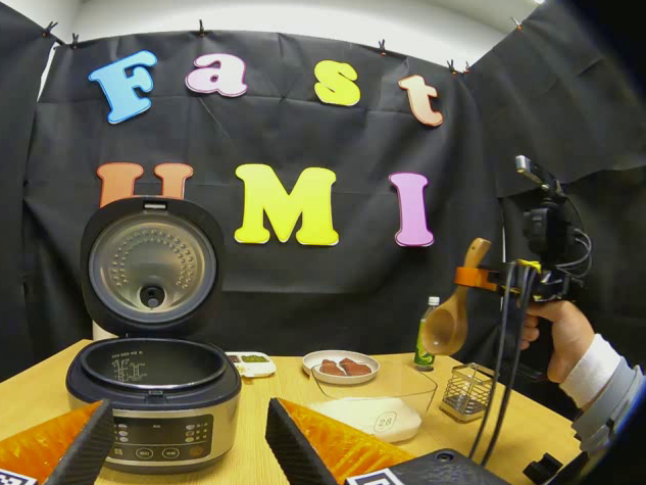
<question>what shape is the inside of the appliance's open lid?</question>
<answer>Round, like a disc</answer>
<question>Does the spot at pixel (303, 237) sit beyond the 400 millimeters mark from the camera? Yes or no?</question>
<answer>Yes</answer>
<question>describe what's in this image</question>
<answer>An open rice cooker sits on a wooden table with food dishes, a glass container, a green bottle and a wire basket, while a hand at the right holds a gripper device with a wooden spoon in front of a black curtain with colorful letters.</answer>
<question>depth from camera for the spot at pixel (202, 247)
Report lengths in millimetres. Digits only.</question>
<answer>450</answer>
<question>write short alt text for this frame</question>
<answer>Tabletop cooking setup with an open rice cooker and a hand-held gripper holding a wooden spoon.</answer>
<question>distance camera the spot at pixel (246, 21)
Report lengths in millimetres. Digits only.</question>
<answer>1068</answer>
